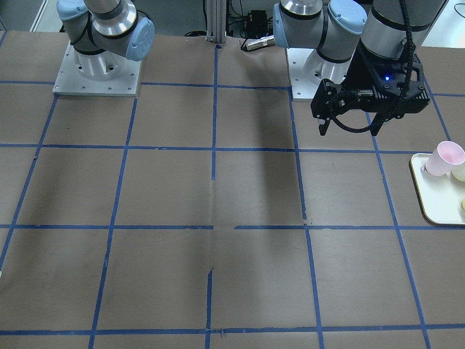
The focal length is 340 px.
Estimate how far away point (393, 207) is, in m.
0.902
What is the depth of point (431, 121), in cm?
105.3
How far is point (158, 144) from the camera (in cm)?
96.8
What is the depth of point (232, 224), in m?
0.860
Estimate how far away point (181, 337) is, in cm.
72.2
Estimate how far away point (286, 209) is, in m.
0.884
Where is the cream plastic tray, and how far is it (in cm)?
(441, 197), 92.2 cm
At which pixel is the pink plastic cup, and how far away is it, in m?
(446, 154), 0.942 m
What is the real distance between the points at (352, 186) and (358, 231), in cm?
13.2
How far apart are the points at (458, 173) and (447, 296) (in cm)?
34.7
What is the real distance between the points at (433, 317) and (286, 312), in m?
0.338
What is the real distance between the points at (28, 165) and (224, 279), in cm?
61.5
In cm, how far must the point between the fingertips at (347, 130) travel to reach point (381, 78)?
17.7
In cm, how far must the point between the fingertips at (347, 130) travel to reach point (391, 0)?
23.9
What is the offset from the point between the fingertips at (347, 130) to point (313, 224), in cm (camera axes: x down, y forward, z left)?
20.3, 26.9, 0.1
